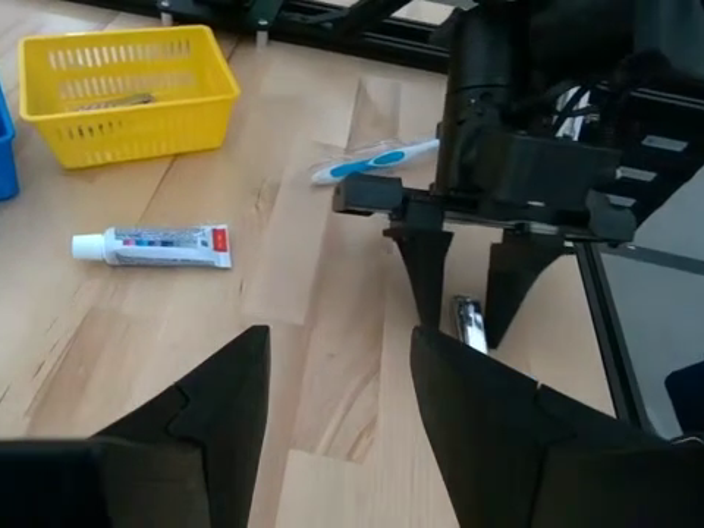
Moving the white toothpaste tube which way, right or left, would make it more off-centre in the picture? left
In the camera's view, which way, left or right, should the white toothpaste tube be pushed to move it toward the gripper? right
